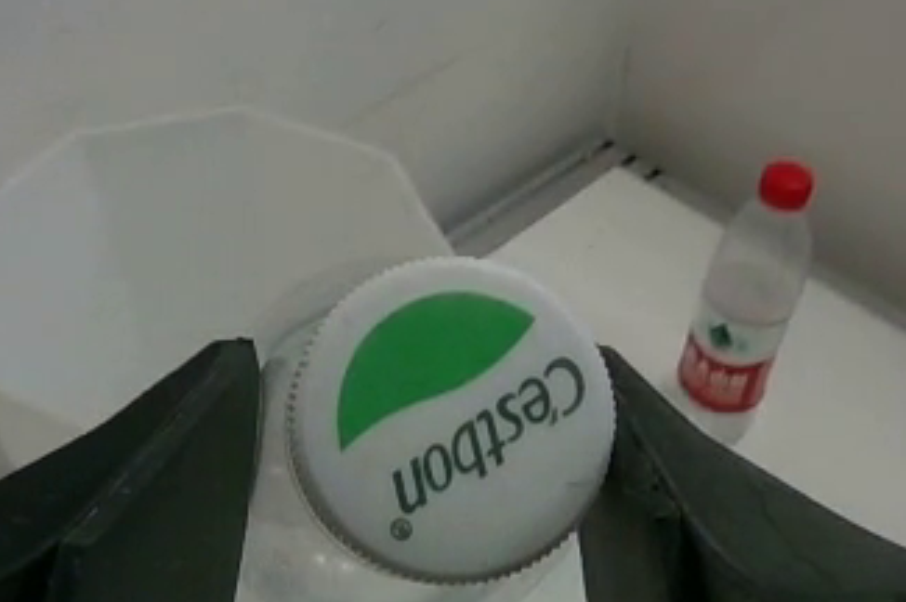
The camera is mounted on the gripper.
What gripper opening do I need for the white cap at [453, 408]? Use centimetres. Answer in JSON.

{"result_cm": 3.3}

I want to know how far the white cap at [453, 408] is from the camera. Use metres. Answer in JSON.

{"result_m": 0.110}

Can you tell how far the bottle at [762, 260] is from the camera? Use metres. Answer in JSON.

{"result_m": 0.700}

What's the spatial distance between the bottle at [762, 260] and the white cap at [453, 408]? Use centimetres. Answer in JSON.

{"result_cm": 62.2}

